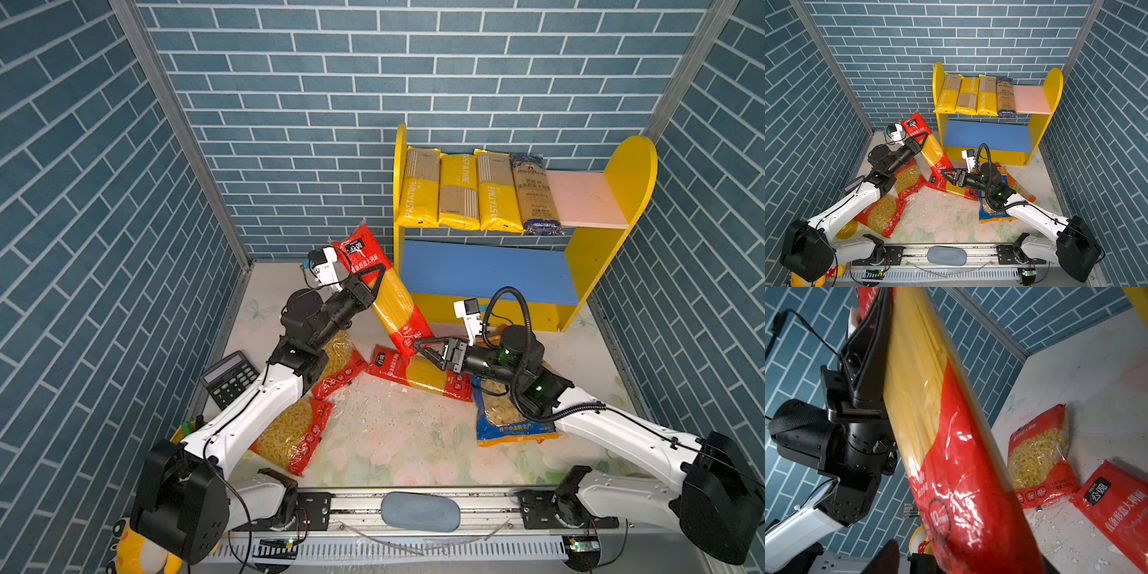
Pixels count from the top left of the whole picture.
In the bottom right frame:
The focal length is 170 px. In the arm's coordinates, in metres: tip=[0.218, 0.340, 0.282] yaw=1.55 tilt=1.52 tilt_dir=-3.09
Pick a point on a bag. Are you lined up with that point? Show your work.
Bag: at (957, 473)
Where the gripper would land if it went straight down: (952, 546)
Offset right in the picture ≈ 0.038 m
Offset up in the picture ≈ 0.003 m
Picture right, in the arm's axes = (cos(yaw), sin(yaw)) = (cos(1.55), sin(1.55)) = (0.021, 1.000)
Picture up, in the arm's axes = (-sin(yaw), cos(yaw)) = (-1.000, 0.021)
Move = offset right · picture right + offset up · picture up = 0.038 · (0.021, 1.000) + 0.003 · (-1.000, 0.021) = (-0.002, 0.038) m
Target = tip + move = (0.218, 0.340) + (-0.002, 0.038) = (0.216, 0.378) m
Length of the move = √((-0.002)² + 0.038²) = 0.038 m
Lined up (within 0.02 m)? 0.038 ≥ 0.02, so no
